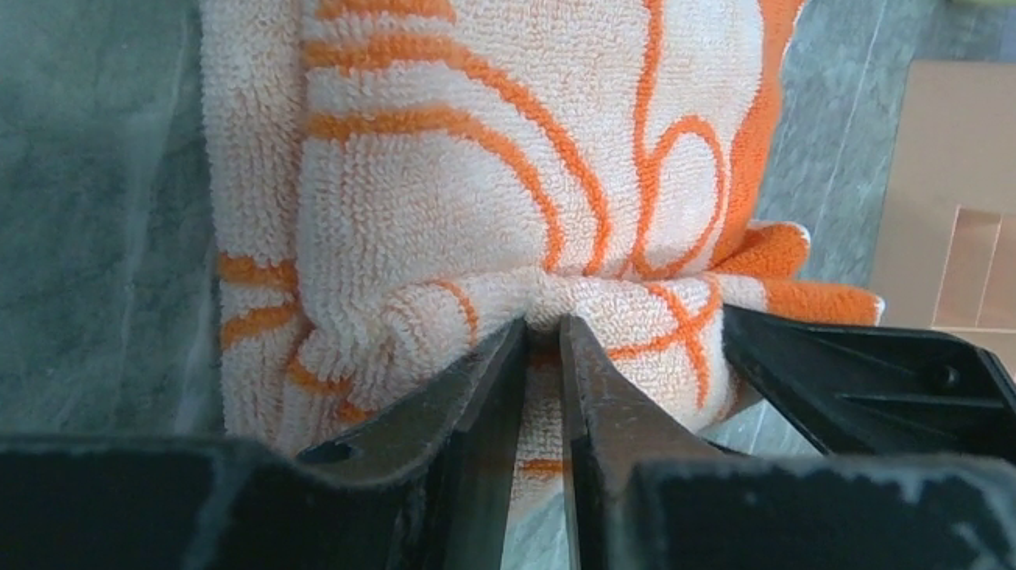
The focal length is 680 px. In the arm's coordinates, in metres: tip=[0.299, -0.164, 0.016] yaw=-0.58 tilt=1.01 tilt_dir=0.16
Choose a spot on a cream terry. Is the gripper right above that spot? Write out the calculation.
Cream terry: at (527, 77)
Spot straight below the gripper: (534, 329)
Gap right in the picture: about -0.006 m
Gap up in the picture: about 0.055 m
Picture right, in the arm's axes = (cos(yaw), sin(yaw)) = (cos(-0.58), sin(-0.58)) = (0.836, -0.548)
Picture up, in the arm's axes = (-sin(yaw), cos(yaw)) = (0.548, 0.836)
Move = gap right * picture right + gap up * picture up = -0.006 * (0.836, -0.548) + 0.055 * (0.548, 0.836) = (0.025, 0.049) m
Target = tip + move = (0.299, -0.164) + (0.025, 0.049) = (0.324, -0.115) m
Distance to move = sqrt(0.025^2 + 0.049^2) = 0.055 m
Lined up (within 0.02 m)? 0.055 >= 0.02, so no
